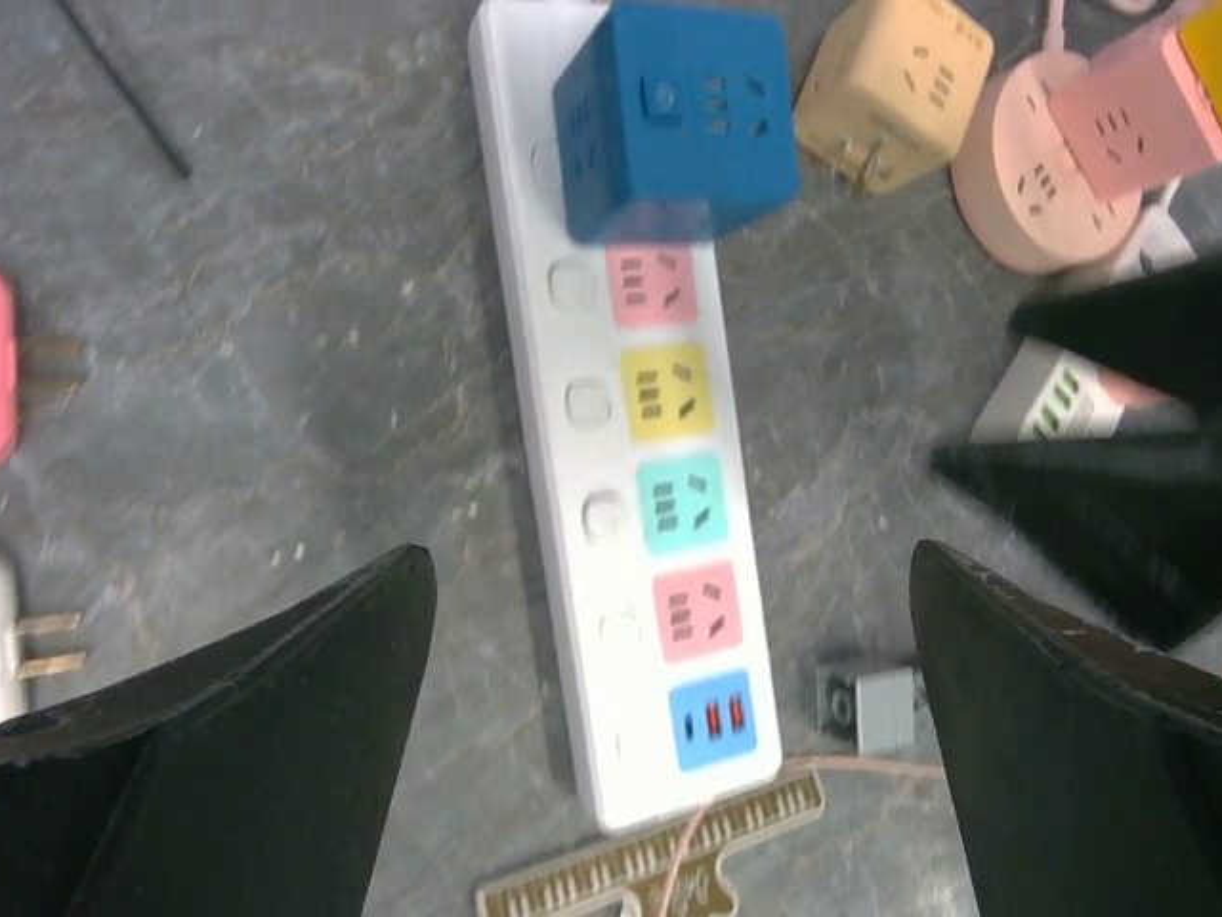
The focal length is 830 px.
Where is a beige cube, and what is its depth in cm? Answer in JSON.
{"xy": [905, 52], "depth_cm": 31.9}
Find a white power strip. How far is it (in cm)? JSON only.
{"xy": [617, 339], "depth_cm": 29.9}
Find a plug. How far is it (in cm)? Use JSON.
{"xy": [1045, 224], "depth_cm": 38.6}
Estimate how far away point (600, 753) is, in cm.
29.5
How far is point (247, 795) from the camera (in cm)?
8.4
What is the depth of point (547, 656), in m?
0.319
